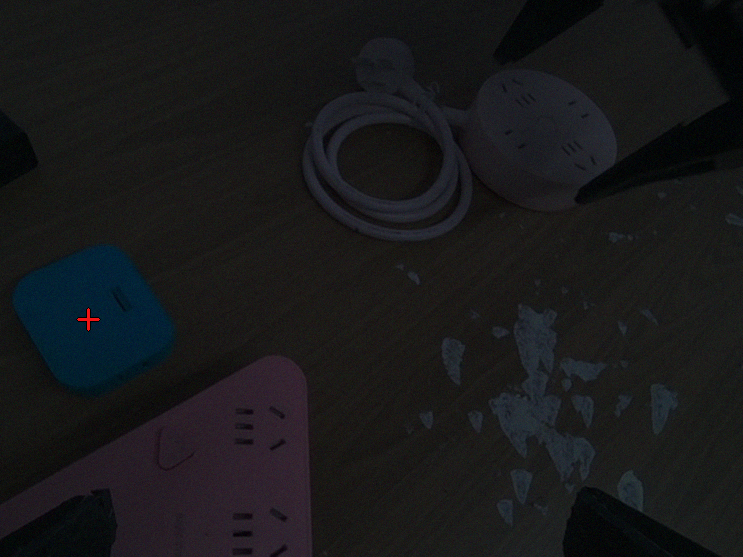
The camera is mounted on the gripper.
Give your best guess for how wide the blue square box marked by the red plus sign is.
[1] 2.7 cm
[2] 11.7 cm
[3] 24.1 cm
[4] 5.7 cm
4
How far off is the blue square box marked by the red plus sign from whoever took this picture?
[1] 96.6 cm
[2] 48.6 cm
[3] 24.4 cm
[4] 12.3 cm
3
